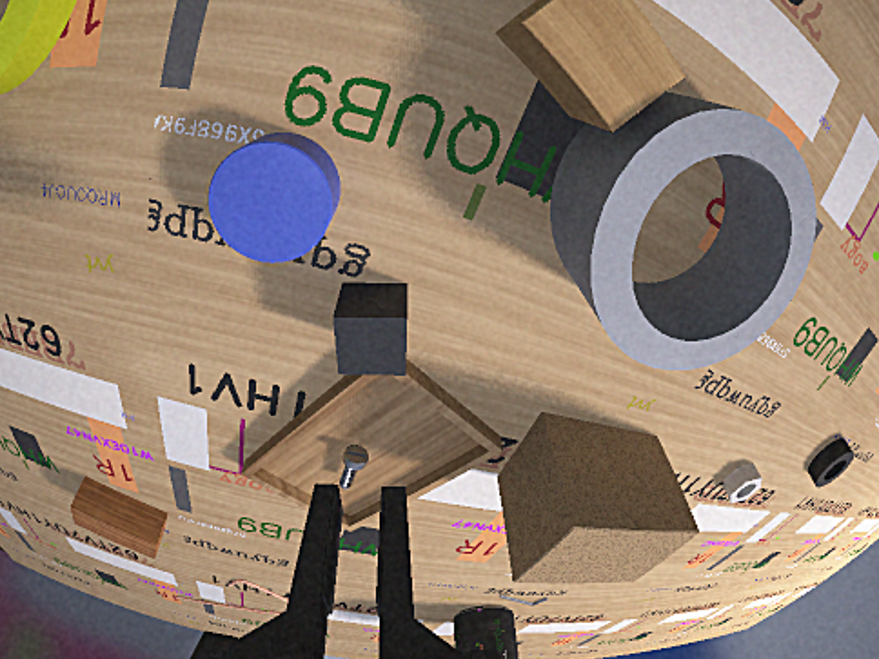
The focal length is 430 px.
[INFO] closer to gripper tips (the block at (x=592, y=49), the cylinder at (x=275, y=196)): the cylinder
[INFO] nearest to tool tip (point (x=823, y=405) vs the box at (x=591, y=503)): the box at (x=591, y=503)
[INFO] the roll of tape at (x=734, y=262) left-right relation to gripper: right
[INFO] the tray at (x=384, y=432) ahead of fingertips along the approach axis: 10.4 cm
[INFO] left or right from the jaws to the bolt at (x=353, y=463): left
[INFO] the block at (x=118, y=518) forward separation from the fingertips along the approach axis: 8.2 cm
